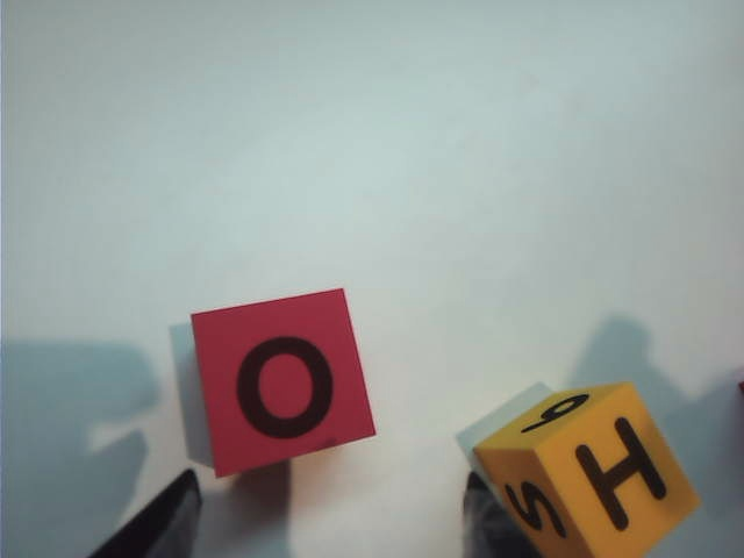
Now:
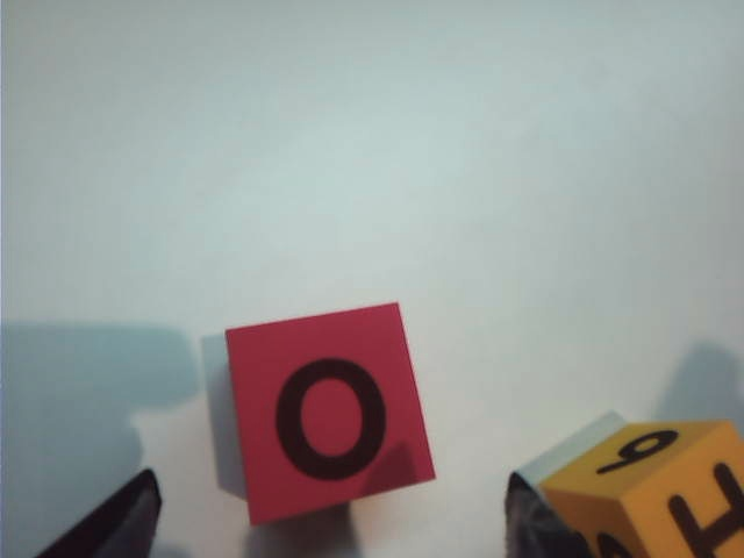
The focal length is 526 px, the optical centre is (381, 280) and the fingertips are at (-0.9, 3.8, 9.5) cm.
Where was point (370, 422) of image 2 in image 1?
[319, 389]
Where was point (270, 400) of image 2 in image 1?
[231, 374]
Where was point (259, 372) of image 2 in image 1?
[222, 349]
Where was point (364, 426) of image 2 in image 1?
[314, 392]
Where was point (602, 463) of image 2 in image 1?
[527, 424]
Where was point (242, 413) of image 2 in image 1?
[208, 384]
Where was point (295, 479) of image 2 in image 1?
[256, 439]
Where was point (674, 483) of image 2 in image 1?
[581, 434]
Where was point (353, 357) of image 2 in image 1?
[304, 335]
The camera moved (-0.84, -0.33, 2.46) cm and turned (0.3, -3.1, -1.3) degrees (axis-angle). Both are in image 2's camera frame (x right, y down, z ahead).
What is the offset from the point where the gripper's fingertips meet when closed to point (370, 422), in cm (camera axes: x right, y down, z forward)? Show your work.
In image 1: (319, 389)
Lens distortion: small
Without the rotation = (319, 389) rotated by (-0.3, 3.1, 1.3) degrees = (345, 390)
Shift in y = 390 − 422 = -32 px
Pixels from centre = 390 − 280 = 110 px
Depth = (focal length × move down − pixels from centre × move ahead) ÷ shift = (526 × (-0.33) − 110 × 2.46) ÷ (-32) = (-173.58 − 270.6) ÷ (-32) = -444.18 ÷ (-32) = 13.9 cm
Right of the camera = (x − centre x) × depth ÷ focal length = (370 − 381) × 13.9 ÷ 526 = -0.3 cm
Down from the camera = (y − centre y) × depth ÷ focal length = (422 − 280) × 13.9 ÷ 526 = 3.8 cm
Offset = (right, down, depth) − fingertips = (-0.3, 3.8, 13.9) − (-0.9, 3.8, 9.5) = (0.6, 0.0, 4.4) cm
Between the fingers? no
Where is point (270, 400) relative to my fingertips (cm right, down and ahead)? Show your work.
In image 1: (231, 374)
Lens distortion: small
Without the rotation = (231, 374) rotated by (-0.3, 3.1, 1.3) degrees = (259, 372)
Shift in y = 372 − 400 = -28 px
Pixels from centre = 372 − 280 = 92 px
Depth = (focal length × move down − pixels from centre × move ahead) ÷ shift = (526 × (-0.33) − 92 × 2.46) ÷ (-28) = (-173.58 − 226.32) ÷ (-28) = -399.9 ÷ (-28) = 14.3 cm
Right of the camera = (x − centre x) × depth ÷ focal length = (270 − 381) × 14.3 ÷ 526 = -3.0 cm
Down from the camera = (y − centre y) × depth ÷ focal length = (400 − 280) × 14.3 ÷ 526 = 3.3 cm
Offset = (right, down, depth) − fingertips = (-3.0, 3.3, 14.3) − (-0.9, 3.8, 9.5) = (-2.1, -0.5, 4.8) cm
Between the fingers? no
